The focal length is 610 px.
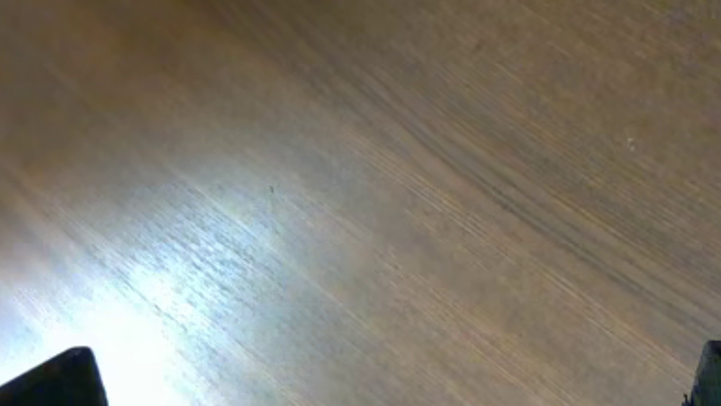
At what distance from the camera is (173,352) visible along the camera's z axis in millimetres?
439

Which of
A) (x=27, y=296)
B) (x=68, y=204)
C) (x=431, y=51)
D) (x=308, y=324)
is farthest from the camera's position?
(x=27, y=296)

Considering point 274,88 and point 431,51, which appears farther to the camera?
point 274,88

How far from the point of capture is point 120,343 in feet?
1.515

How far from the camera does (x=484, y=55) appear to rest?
0.304 m

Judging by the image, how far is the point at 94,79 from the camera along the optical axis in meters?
0.429

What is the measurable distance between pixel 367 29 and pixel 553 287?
0.558ft

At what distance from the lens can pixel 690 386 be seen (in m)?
0.288

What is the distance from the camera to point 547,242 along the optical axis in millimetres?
307

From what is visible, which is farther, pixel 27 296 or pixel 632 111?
pixel 27 296

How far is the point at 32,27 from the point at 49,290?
0.198m

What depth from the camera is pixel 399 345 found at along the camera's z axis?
1.169ft

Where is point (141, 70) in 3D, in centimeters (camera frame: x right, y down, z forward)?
(-14.4, -8.9, 40.9)

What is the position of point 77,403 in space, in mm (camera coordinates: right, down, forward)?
(-41, 29, 93)

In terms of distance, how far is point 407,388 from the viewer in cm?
35.9

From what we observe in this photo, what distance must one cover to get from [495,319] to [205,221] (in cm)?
19.7

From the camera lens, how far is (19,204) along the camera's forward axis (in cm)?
48.6

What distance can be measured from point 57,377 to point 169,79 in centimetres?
33.9

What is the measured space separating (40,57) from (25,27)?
26 mm

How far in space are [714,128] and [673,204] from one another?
40mm

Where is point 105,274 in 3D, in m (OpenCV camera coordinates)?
(-0.182, 0.050, 0.456)

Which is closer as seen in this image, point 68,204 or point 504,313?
point 504,313

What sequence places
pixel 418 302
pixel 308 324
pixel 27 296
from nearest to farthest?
pixel 418 302 → pixel 308 324 → pixel 27 296
